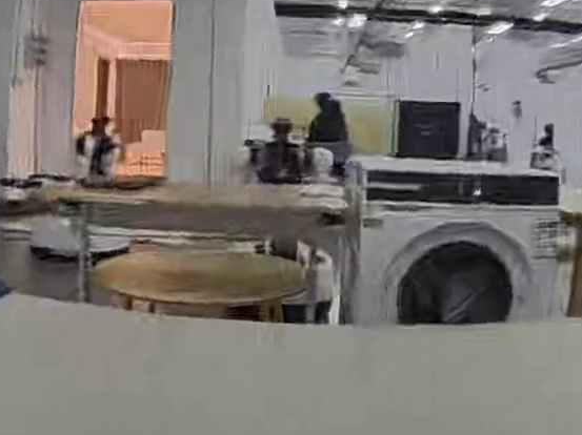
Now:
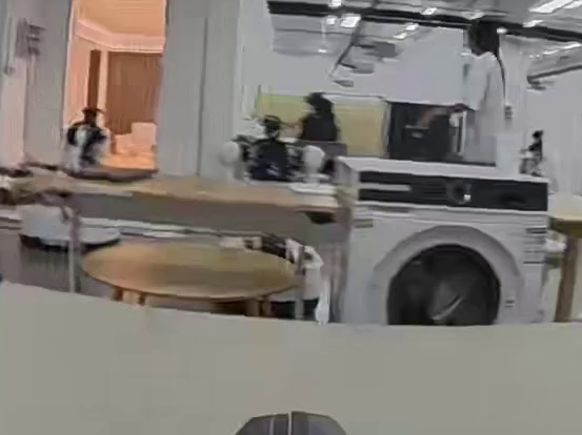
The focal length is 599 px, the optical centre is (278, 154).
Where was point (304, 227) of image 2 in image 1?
[314, 229]
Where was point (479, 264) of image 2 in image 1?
[490, 260]
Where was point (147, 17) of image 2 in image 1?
[154, 24]
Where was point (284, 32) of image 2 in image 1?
[291, 34]
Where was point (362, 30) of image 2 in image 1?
[369, 30]
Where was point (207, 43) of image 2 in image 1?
[214, 48]
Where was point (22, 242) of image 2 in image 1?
[32, 253]
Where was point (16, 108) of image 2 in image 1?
[25, 120]
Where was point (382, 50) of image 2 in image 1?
[390, 50]
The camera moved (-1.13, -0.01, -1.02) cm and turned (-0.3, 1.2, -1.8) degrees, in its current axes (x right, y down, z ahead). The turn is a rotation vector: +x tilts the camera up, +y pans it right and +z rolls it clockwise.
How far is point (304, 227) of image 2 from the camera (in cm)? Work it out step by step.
Match in image 1: (314, 229)
Lens distortion: small
With the camera's turn undone = (314, 229) rotated by (0.3, -1.2, 1.8) degrees = (299, 227)
Disparity in x = 299 - 304 = -5 px, too small to triangulate
Depth by eye ≈ 178.8 cm
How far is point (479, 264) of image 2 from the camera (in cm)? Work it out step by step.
Match in image 1: (490, 260)
Lens distortion: too large to triangulate
Depth by eye ≈ 166.1 cm
